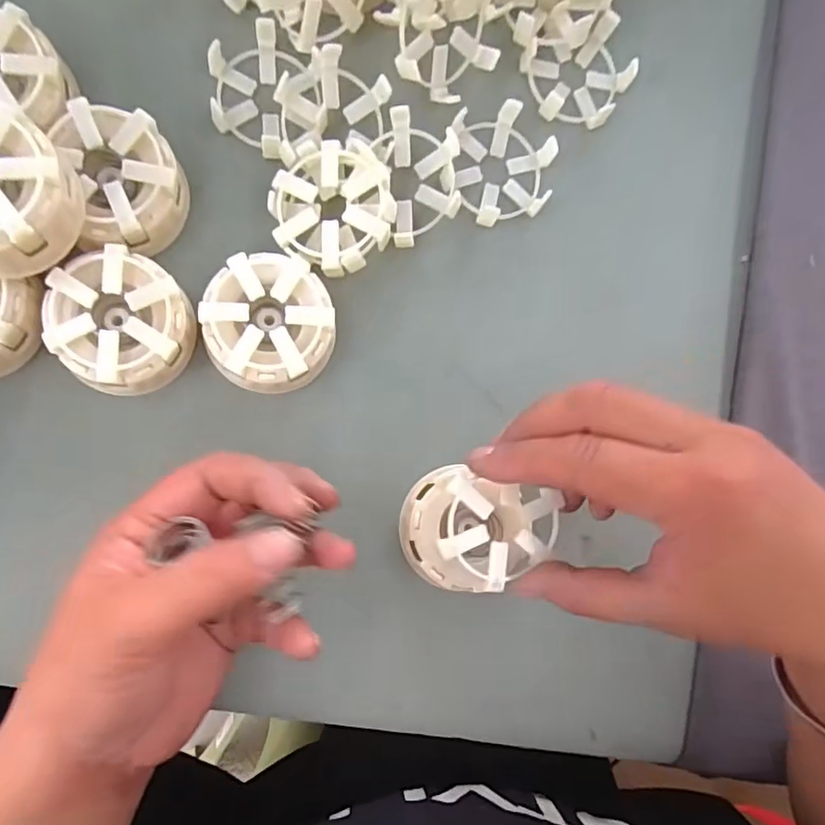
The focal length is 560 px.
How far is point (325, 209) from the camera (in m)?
0.259
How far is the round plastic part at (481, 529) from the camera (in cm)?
26.3
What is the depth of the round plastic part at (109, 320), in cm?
26.1
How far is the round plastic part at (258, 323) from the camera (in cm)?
26.9
